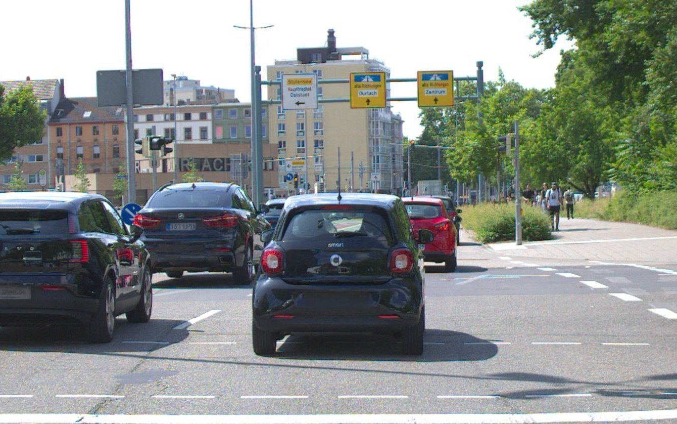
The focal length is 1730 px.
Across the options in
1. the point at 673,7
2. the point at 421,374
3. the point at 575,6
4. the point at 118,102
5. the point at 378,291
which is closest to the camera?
the point at 421,374

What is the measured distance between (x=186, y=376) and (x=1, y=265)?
123 inches

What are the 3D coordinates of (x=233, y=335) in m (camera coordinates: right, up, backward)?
(-1.14, -1.32, -18.63)

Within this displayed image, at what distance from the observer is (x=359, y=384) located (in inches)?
558

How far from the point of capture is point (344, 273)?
52.1 ft

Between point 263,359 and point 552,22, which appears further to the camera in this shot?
point 552,22

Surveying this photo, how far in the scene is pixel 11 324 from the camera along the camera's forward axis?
16.8m

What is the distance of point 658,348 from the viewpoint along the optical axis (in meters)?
17.5

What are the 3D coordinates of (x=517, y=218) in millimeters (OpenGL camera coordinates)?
(5418, -194, -52578)

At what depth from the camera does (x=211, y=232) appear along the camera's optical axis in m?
27.4

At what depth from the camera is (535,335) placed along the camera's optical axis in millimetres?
18939

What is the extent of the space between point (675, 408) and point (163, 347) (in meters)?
6.37

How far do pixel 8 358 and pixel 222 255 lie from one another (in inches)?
455

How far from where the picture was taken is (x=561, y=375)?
14.8 metres

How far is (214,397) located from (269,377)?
5.72ft

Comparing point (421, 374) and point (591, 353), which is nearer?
point (421, 374)

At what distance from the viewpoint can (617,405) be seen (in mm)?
12670

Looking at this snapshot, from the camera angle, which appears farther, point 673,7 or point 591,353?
point 673,7

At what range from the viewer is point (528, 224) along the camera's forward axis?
52.5 metres

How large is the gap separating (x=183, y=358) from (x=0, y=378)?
2.26 meters

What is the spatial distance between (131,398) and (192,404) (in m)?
0.61

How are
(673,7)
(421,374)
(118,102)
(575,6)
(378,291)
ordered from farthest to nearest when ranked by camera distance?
(575,6) → (673,7) → (118,102) → (378,291) → (421,374)

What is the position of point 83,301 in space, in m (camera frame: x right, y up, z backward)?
(-2.48, -0.87, -16.83)
